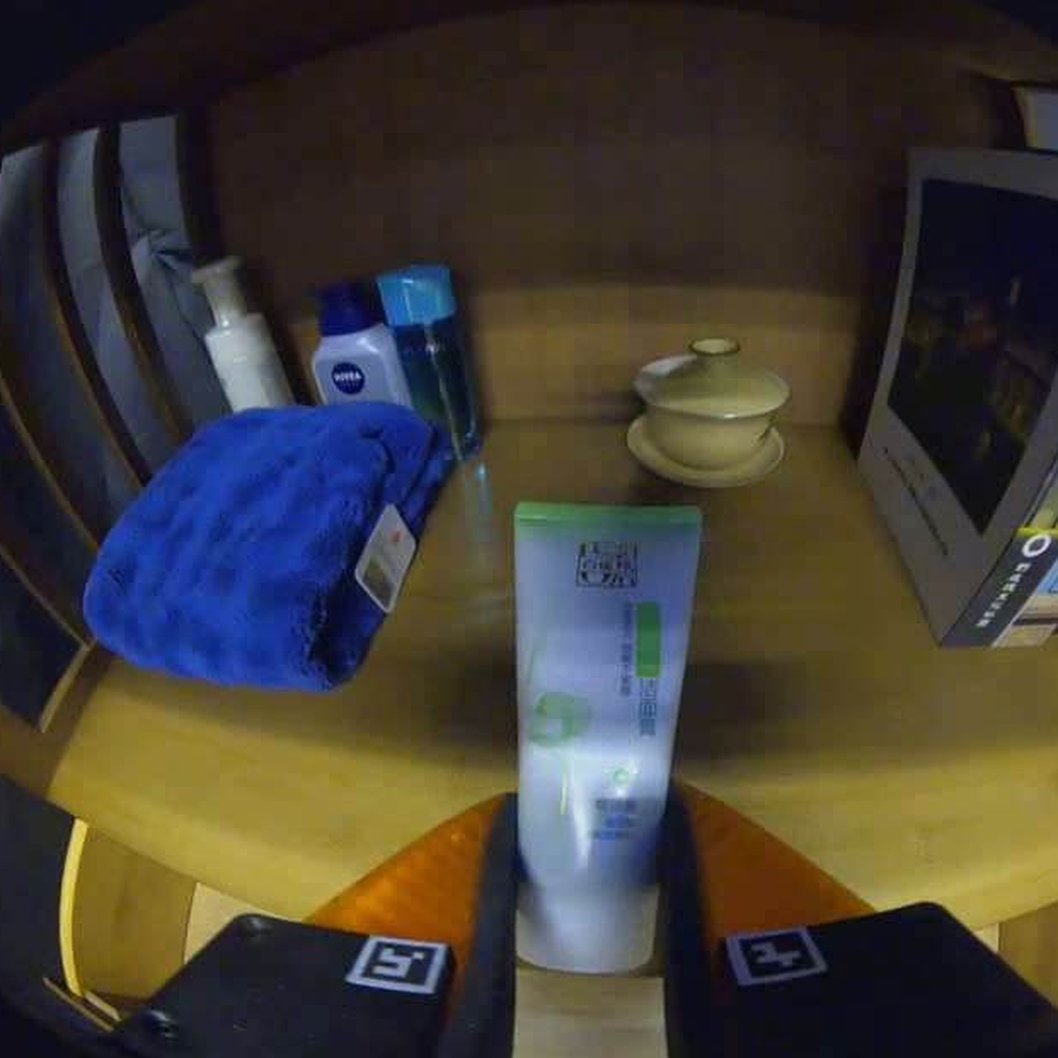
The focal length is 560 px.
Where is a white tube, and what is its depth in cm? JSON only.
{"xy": [600, 557], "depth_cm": 10.8}
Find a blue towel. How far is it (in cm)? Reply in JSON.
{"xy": [222, 600], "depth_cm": 20.6}
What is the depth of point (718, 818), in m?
0.115
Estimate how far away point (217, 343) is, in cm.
28.4
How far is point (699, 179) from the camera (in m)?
0.246
